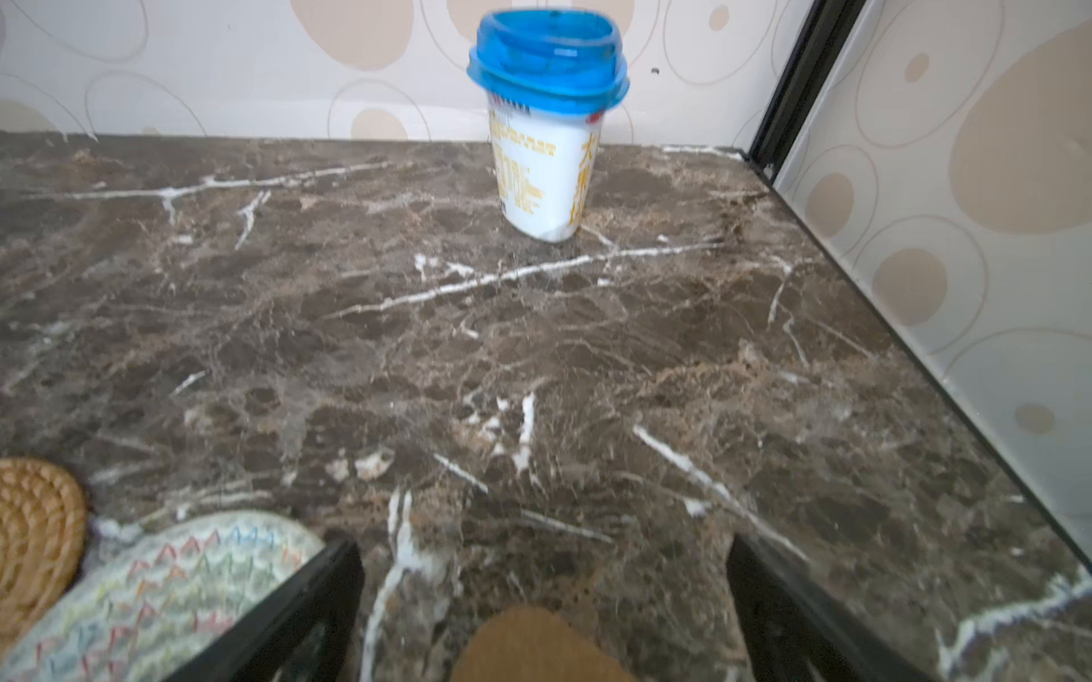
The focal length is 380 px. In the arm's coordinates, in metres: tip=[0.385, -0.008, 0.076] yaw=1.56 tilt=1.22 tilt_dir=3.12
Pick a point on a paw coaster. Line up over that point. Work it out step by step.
Paw coaster: at (532, 643)
Where the gripper would land: (538, 608)
Error right in the picture ≈ -0.002 m
Error up in the picture ≈ -0.010 m
Picture right, in the arm's axes = (cos(yaw), sin(yaw)) = (cos(1.56), sin(1.56)) = (0.011, 1.000)
Picture up, in the arm's axes = (-sin(yaw), cos(yaw)) = (-1.000, 0.011)
Move = error right × picture right + error up × picture up = -0.002 × (0.011, 1.000) + (-0.010) × (-1.000, 0.011) = (0.010, -0.002) m
Target = tip + move = (0.385, -0.008) + (0.010, -0.002) = (0.395, -0.010) m
Distance to move = √(0.010² + (-0.002)²) = 0.010 m
Already lined up (within 0.02 m)? 0.010 < 0.02, so yes
